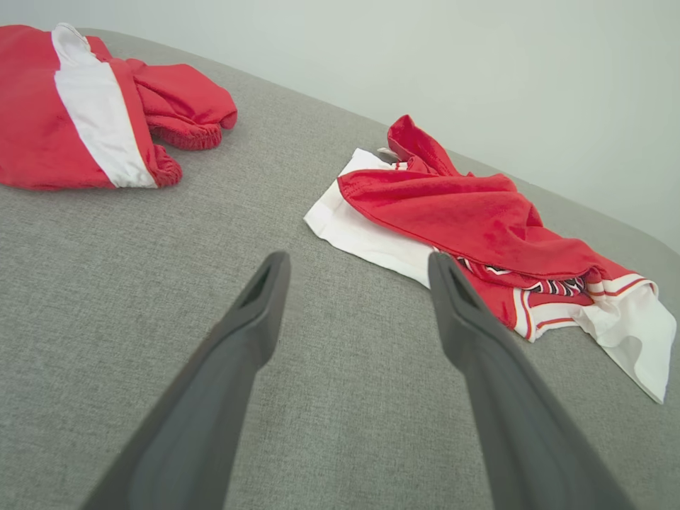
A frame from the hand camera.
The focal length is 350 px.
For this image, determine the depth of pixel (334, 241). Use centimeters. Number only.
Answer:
25.8
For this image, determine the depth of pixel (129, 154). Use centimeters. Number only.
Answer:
21.2
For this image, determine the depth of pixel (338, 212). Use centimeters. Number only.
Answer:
27.9
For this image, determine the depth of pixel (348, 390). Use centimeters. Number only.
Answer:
20.1
